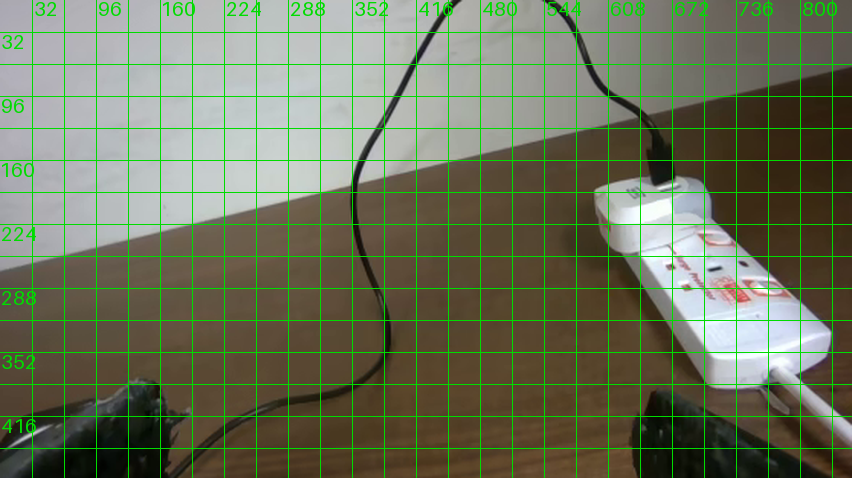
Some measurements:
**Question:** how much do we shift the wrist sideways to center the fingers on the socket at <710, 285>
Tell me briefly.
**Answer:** Estimate: 18.0 cm to the right.

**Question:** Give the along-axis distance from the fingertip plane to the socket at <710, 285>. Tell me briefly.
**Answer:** 18.3 cm from the fingertips.

